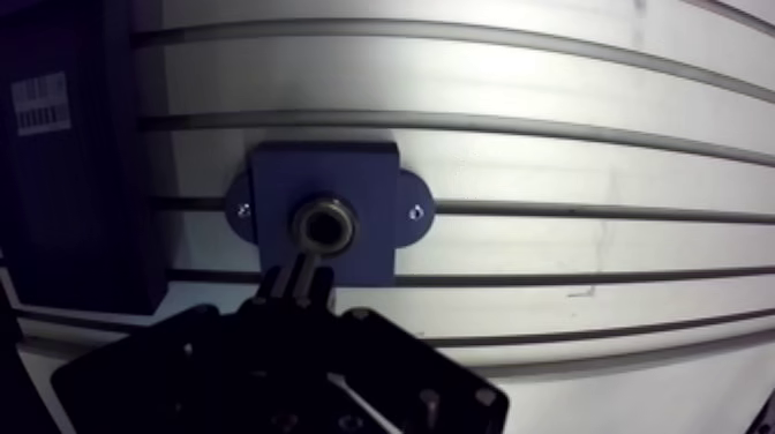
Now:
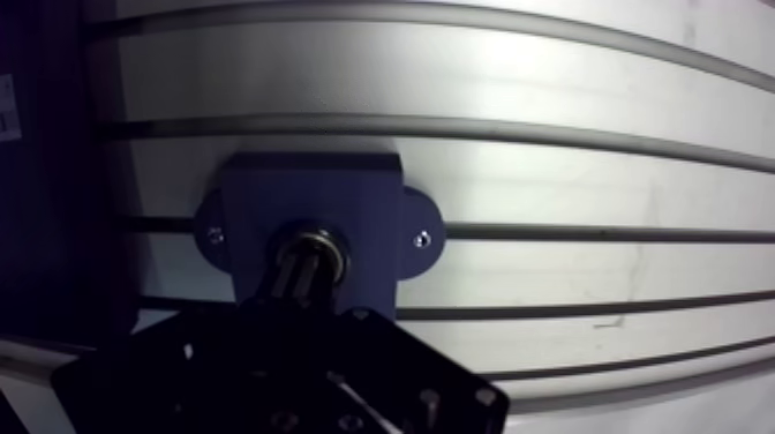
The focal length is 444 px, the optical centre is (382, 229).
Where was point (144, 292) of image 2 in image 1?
[175, 266]
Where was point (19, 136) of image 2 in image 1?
[68, 127]
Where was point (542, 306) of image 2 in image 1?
[520, 275]
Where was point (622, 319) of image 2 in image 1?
[593, 289]
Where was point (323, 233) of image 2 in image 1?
[336, 202]
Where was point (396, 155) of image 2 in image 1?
[393, 143]
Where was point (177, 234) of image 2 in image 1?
[209, 212]
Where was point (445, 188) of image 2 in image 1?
[435, 170]
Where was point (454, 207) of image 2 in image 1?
[442, 186]
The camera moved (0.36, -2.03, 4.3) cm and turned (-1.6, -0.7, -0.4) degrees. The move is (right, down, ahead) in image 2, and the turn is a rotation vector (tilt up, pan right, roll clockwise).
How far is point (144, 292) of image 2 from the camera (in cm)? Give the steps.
In image 1: (175, 266)
Lens distortion: too large to triangulate
Depth ≈ 22.3 cm
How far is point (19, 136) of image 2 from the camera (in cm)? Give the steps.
In image 1: (68, 127)
Lens distortion: too large to triangulate
Depth ≈ 17.1 cm
